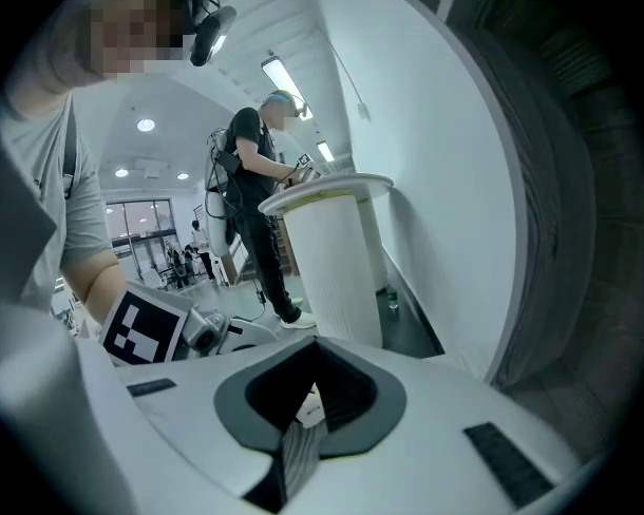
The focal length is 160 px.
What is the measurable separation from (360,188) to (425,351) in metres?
0.72

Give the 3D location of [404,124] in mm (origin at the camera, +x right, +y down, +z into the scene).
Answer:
(269, -428, 384)

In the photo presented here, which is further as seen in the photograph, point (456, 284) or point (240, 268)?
point (240, 268)

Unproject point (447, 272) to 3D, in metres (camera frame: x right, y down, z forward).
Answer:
(0.374, 0.048, 0.405)

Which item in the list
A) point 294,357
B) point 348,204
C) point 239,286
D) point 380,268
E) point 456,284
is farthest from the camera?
point 239,286

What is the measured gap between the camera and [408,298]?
936 millimetres

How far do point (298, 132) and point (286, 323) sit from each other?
3086mm

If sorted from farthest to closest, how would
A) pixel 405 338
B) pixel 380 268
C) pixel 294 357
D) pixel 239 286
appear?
1. pixel 239 286
2. pixel 380 268
3. pixel 405 338
4. pixel 294 357

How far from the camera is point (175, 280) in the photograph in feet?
12.10

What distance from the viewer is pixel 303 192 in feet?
1.33

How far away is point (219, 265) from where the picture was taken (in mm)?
2728

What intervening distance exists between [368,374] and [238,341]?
0.13m

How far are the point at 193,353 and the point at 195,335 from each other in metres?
0.02

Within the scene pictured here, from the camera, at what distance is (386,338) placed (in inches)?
28.80

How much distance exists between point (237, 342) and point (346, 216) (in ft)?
1.46

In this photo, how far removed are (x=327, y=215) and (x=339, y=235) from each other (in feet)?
0.24

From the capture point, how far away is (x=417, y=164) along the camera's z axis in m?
0.42

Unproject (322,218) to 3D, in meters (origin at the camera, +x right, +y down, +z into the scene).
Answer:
(0.002, -0.117, 0.471)

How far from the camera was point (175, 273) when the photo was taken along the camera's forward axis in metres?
3.67

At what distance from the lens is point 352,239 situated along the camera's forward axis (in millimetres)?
509

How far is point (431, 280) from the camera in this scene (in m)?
0.55

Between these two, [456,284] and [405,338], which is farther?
[405,338]

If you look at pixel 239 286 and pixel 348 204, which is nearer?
pixel 348 204
